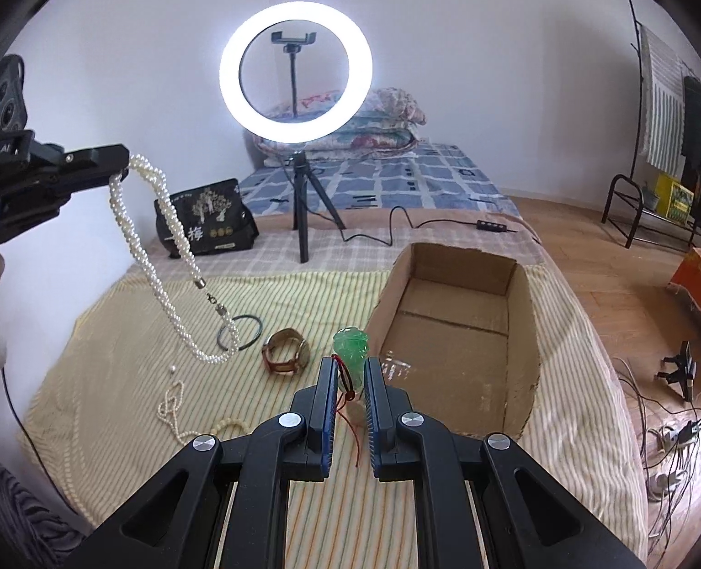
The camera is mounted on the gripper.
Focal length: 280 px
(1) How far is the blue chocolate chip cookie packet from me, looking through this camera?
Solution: not in this picture
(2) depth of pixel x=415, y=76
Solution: approx. 1.223 meters
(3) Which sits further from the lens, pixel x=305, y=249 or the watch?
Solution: pixel x=305, y=249
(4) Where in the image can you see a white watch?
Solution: white watch not visible
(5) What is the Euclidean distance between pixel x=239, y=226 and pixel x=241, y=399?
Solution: approx. 0.365 meters
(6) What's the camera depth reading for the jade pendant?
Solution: approx. 0.139 meters
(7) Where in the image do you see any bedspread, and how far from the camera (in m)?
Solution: x=128, y=378, 0.304 meters
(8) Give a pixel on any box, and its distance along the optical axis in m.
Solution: x=523, y=318, 0.285 meters
